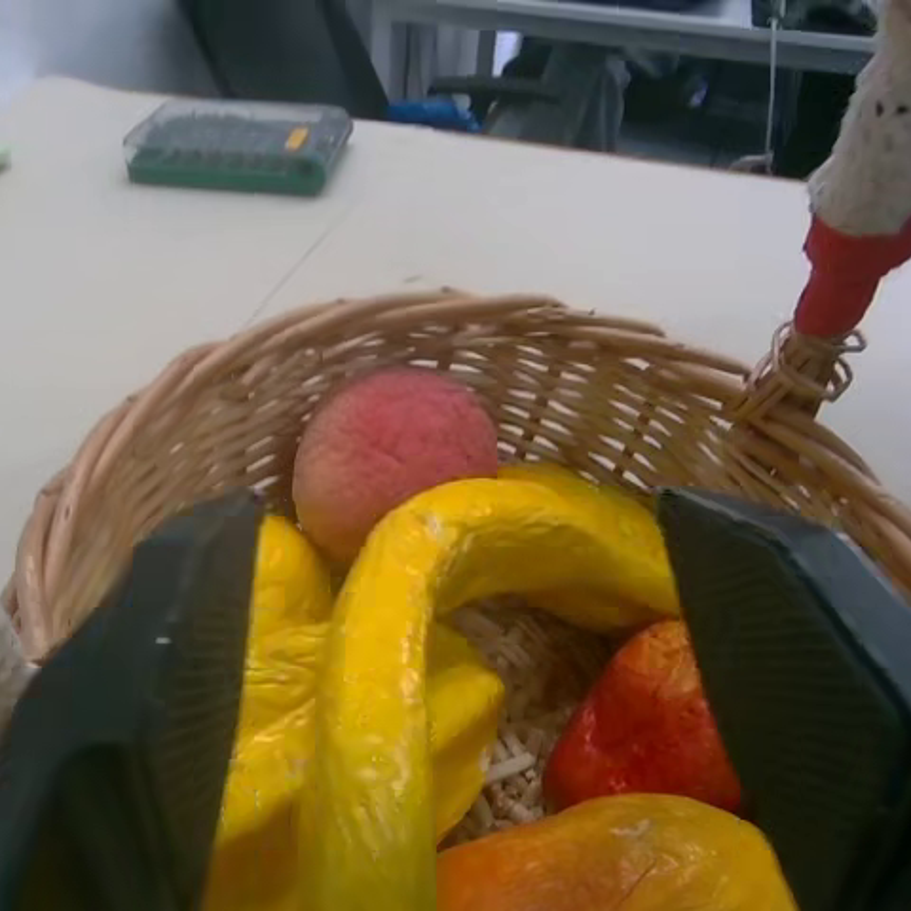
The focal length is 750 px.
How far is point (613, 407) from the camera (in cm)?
22.4
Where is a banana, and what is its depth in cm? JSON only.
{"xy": [416, 648], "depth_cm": 14.8}
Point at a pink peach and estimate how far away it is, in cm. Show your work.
Pixel: (388, 446)
Opposite edges: (296, 504), (477, 396)
Apparent span = sqrt((477 - 296)**2 + (504 - 396)**2) = 211 px
True span ~ 6.2 cm
Distance from the camera = focal length * true span / apparent span = 750 * 6.2 / 211 = 22.0 cm
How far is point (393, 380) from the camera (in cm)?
22.1
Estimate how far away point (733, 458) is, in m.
0.204
